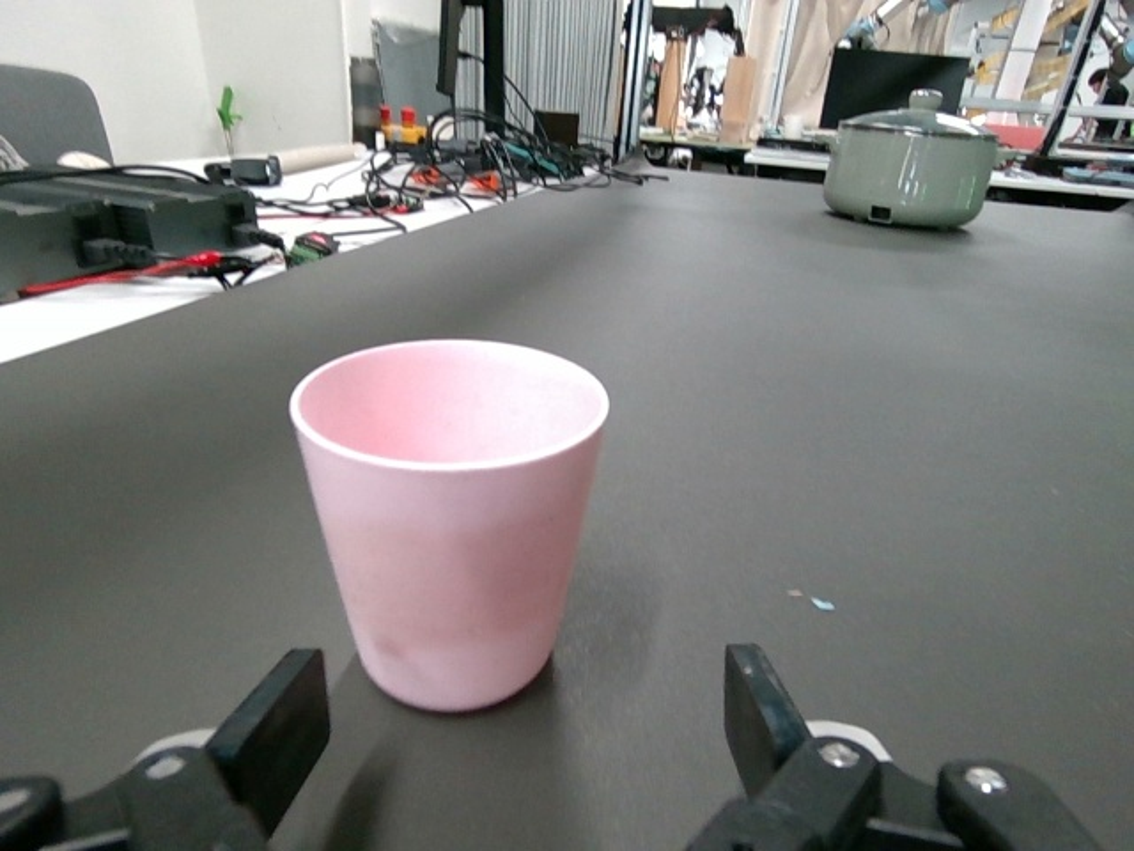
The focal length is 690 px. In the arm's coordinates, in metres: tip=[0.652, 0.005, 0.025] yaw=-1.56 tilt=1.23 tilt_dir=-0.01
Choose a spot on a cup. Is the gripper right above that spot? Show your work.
Cup: at (454, 516)
Where the gripper would land: (528, 757)
Error right in the picture ≈ -0.017 m
Error up in the picture ≈ 0.001 m
Picture right, in the arm's axes = (cos(yaw), sin(yaw)) = (cos(-1.56), sin(-1.56)) = (0.011, -1.000)
Picture up, in the arm's axes = (-sin(yaw), cos(yaw)) = (1.000, 0.011)
Move = error right * picture right + error up * picture up = -0.017 * (0.011, -1.000) + 0.001 * (1.000, 0.011) = (0.001, 0.017) m
Goal = tip + move = (0.652, 0.005) + (0.001, 0.017) = (0.653, 0.022) m
Distance to move = sqrt(0.001^2 + 0.017^2) = 0.017 m
Lined up (within 0.02 m)? 0.017 < 0.02, so yes
